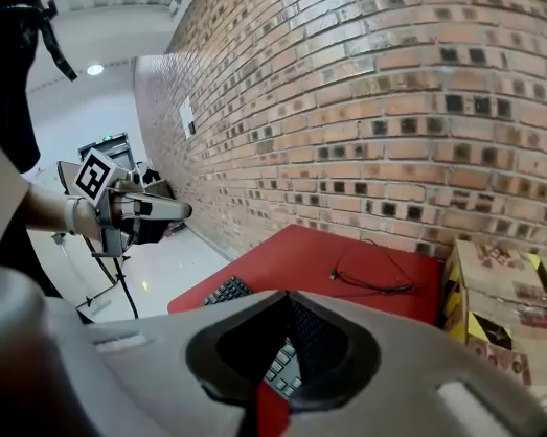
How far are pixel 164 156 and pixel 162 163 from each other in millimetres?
470

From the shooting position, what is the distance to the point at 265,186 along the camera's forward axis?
78.3 centimetres

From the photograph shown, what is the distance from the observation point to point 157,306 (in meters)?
1.368

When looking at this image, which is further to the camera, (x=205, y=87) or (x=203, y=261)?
(x=203, y=261)

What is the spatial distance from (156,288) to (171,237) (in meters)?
1.388

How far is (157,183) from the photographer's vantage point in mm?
2844

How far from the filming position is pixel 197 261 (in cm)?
195.9

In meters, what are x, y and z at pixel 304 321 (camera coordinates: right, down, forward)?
(0.018, 0.064, 0.086)

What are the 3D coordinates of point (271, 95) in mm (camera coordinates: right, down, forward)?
(-15, -474, 515)

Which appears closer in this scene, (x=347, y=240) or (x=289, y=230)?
(x=347, y=240)

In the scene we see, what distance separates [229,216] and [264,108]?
34.92 inches

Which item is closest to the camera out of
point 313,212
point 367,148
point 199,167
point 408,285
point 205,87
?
point 408,285

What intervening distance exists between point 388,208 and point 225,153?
0.899 meters

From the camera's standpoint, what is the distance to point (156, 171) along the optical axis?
11.708 feet

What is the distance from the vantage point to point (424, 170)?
0.294 meters

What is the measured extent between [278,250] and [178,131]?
1.636 meters

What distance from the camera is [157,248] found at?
2.509 meters

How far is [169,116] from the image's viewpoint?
1432 millimetres

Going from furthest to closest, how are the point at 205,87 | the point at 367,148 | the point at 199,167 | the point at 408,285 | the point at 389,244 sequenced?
the point at 199,167, the point at 205,87, the point at 389,244, the point at 367,148, the point at 408,285

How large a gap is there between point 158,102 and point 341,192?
2629 millimetres

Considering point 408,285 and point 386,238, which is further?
point 386,238

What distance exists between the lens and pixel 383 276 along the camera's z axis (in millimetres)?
350

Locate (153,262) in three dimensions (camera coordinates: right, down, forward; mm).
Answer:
(-1869, 691, 2111)
